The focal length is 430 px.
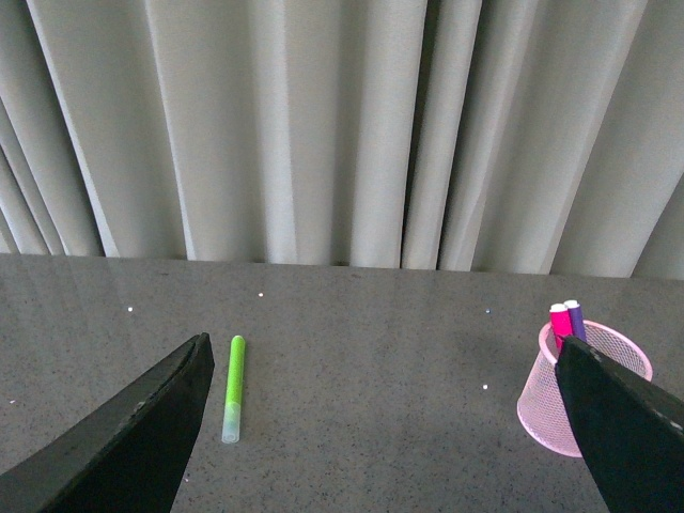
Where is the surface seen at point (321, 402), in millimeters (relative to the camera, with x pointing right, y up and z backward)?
(-21, -142, -434)

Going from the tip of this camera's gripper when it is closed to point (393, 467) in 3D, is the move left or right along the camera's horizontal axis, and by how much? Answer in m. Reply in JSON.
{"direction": "right", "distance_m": 0.037}

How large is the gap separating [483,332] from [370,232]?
0.217 m

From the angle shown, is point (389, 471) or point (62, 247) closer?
point (389, 471)

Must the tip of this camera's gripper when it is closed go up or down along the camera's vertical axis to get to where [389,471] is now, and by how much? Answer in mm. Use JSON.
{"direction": "down", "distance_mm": 162}

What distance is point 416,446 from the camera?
1.301 feet

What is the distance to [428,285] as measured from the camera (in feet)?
2.072

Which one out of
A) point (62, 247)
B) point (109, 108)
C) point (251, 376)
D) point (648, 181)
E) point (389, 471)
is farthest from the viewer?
point (62, 247)

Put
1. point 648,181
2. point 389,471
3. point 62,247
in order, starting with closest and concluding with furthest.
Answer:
1. point 389,471
2. point 648,181
3. point 62,247

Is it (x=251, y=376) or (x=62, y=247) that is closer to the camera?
(x=251, y=376)

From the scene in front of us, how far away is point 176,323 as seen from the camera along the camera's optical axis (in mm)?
530

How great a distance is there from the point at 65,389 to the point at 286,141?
37.7 centimetres

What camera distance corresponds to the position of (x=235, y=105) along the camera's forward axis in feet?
1.851

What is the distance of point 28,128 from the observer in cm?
53.2

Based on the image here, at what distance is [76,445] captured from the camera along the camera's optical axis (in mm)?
64

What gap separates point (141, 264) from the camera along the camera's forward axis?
0.647m

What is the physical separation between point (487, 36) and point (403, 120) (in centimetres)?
13.4

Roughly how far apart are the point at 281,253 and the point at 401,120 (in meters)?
0.269

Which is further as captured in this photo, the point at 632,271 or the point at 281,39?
the point at 632,271

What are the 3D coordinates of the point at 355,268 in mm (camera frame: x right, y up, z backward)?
(21, -9, -665)

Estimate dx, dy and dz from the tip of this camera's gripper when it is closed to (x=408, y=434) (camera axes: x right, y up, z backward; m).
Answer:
(0.055, -0.143, -0.306)

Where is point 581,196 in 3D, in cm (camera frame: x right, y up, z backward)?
(35.8, 9.9, -63.1)

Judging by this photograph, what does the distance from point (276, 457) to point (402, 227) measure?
0.381 metres

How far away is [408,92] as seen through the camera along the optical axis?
520 mm

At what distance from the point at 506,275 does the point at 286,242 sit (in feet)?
1.131

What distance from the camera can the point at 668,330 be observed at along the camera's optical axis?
56.6 cm

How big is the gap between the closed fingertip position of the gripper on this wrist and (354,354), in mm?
404
